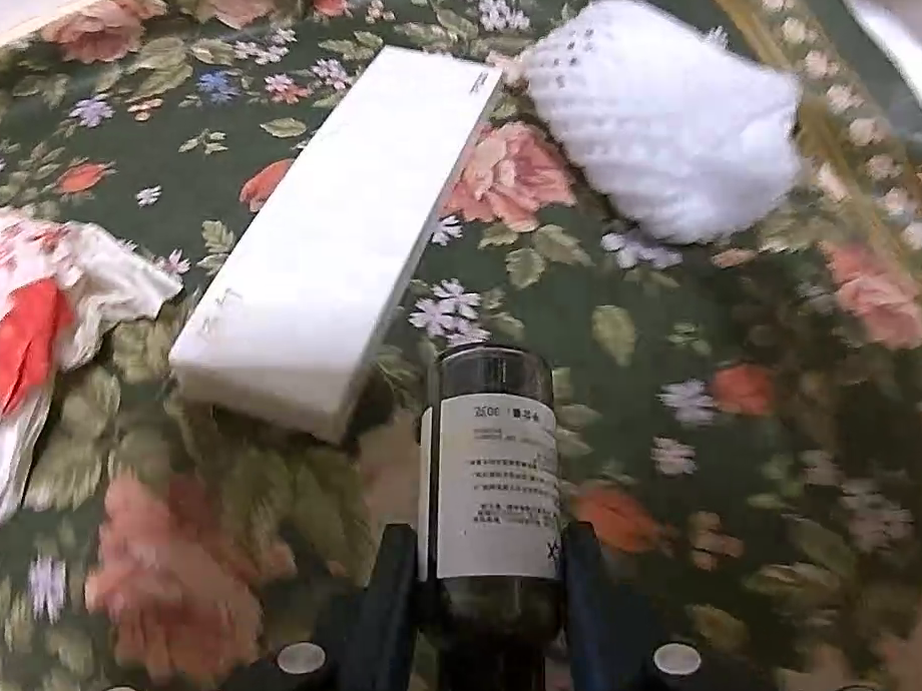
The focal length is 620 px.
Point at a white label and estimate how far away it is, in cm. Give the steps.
Location: (498, 442)
Edge pixels: (439, 485), (558, 486)
Apparent size = sqrt((558 - 439)^2 + (486 - 485)^2) = 119 px
Actual size: about 2.2 cm
Depth = focal length * actual size / apparent size = 620 * 2.2 / 119 = 11.5 cm
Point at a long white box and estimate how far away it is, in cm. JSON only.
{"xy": [281, 337], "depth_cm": 14.5}
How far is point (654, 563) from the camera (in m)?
0.14
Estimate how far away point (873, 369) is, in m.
0.18
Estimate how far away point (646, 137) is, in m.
0.17
